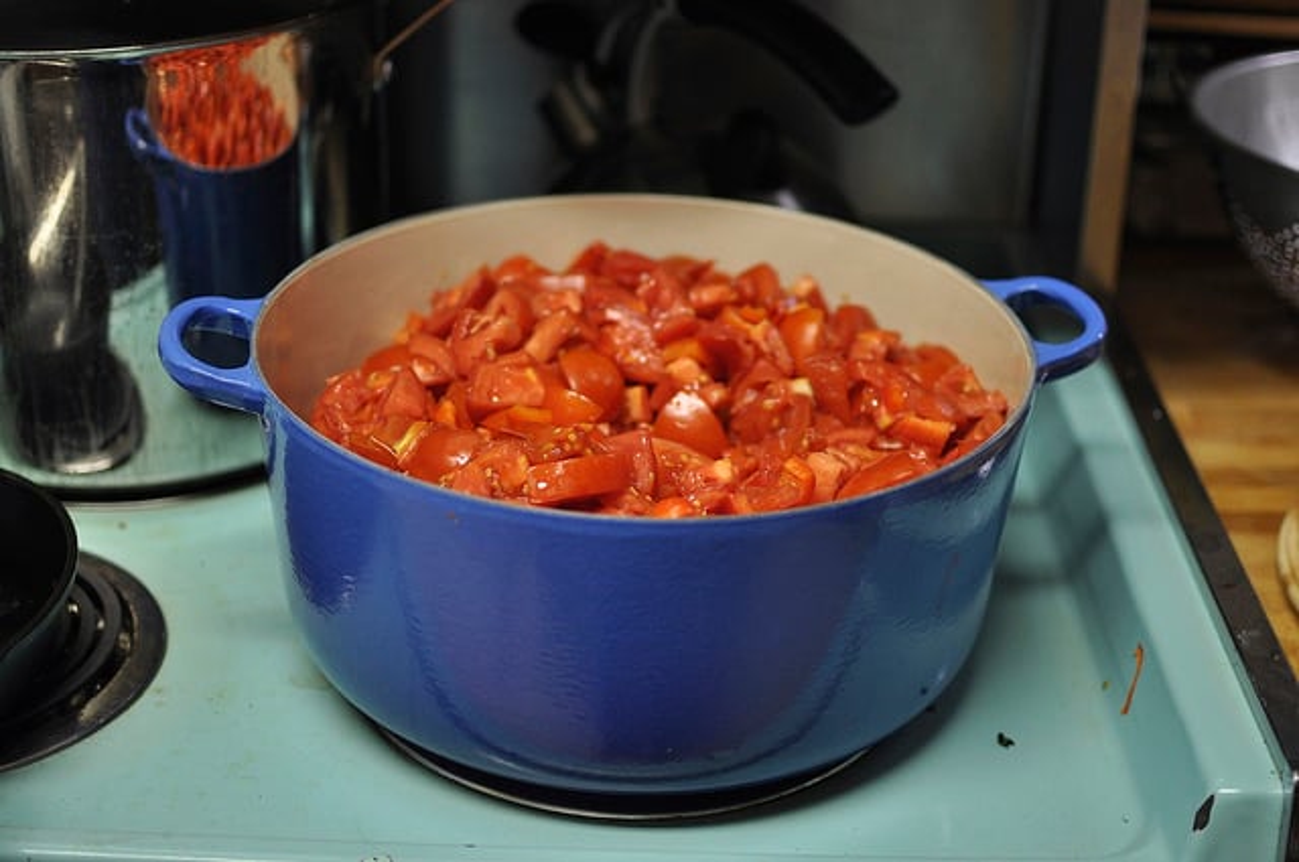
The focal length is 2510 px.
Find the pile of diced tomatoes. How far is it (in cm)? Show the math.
Pixel: (652, 388)
Opposite edges: (329, 382), (1005, 400)
Span in the image = sqrt((1005 - 329)**2 + (400 - 382)**2) = 676 px
True span ~ 28.6 cm
Distance from the camera = focal length * true span / span in the image = 2510 * 28.6 / 676 = 106.2 cm
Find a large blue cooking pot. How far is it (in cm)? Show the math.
Pixel: (607, 585)
Opposite edges: (275, 495), (997, 544)
Span in the image = sqrt((997 - 275)**2 + (544 - 495)**2) = 724 px
True span ~ 27.1 cm
Distance from the camera = focal length * true span / span in the image = 2510 * 27.1 / 724 = 94.0 cm
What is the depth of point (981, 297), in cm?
108.2
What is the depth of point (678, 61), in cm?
135.5
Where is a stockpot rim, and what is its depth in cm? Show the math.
Pixel: (646, 522)
Opposite edges: (250, 339), (1030, 400)
Span in the image = sqrt((1030 - 250)**2 + (400 - 339)**2) = 782 px
True span ~ 28.7 cm
Distance from the camera = focal length * true span / span in the image = 2510 * 28.7 / 782 = 92.1 cm
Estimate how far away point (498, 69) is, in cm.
136.2
